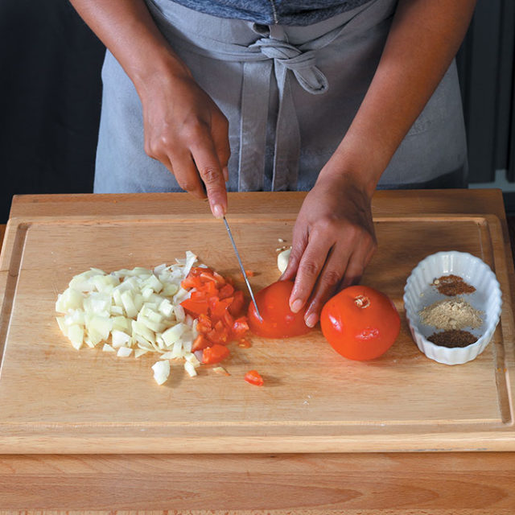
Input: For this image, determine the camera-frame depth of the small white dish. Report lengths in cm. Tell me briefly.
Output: Depth: 112.1 cm.
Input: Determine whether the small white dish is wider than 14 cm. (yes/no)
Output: no
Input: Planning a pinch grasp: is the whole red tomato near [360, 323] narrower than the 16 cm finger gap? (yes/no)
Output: yes
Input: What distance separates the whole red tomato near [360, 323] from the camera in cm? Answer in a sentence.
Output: It's about 104.6 cm away.
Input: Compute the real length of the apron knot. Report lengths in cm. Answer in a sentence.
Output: It's 8.3 cm long.
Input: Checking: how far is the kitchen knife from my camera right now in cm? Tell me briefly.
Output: Roughly 113.2 cm from the viewpoint.
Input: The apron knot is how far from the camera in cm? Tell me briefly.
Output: Maybe 117.1 cm.
